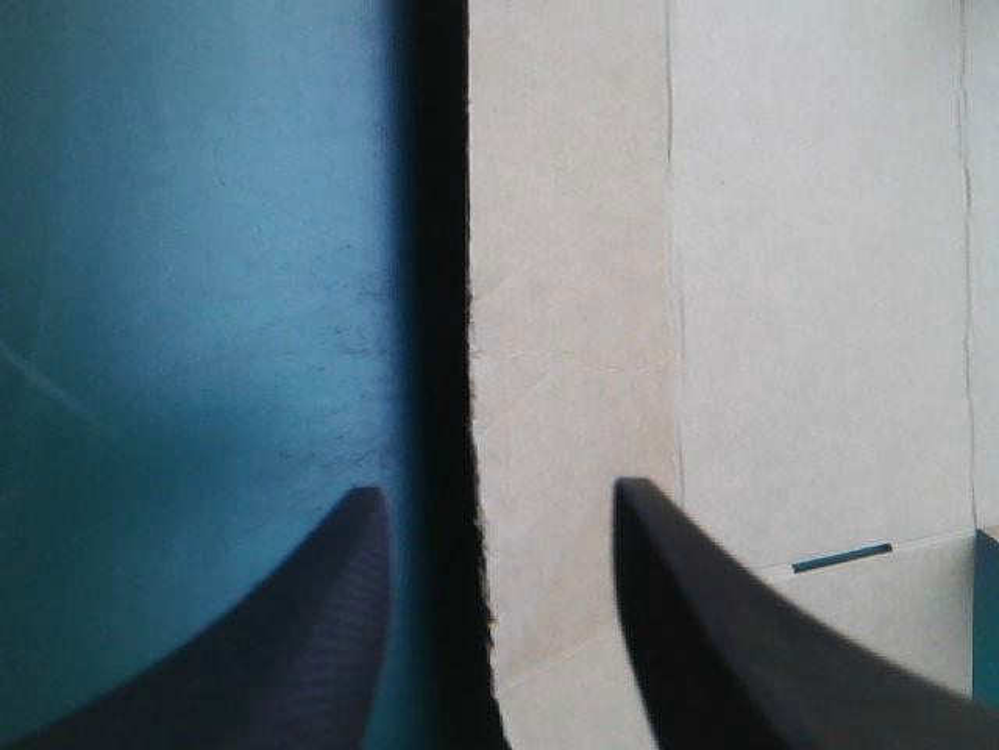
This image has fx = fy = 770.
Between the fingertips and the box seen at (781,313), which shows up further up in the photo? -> the box seen at (781,313)
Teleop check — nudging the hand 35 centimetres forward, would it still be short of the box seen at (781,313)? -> no
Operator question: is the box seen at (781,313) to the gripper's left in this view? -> no
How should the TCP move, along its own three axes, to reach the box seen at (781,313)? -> 11.4 centimetres to the right; 2.8 centimetres down; 18.9 centimetres forward
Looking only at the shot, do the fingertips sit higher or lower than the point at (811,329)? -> lower
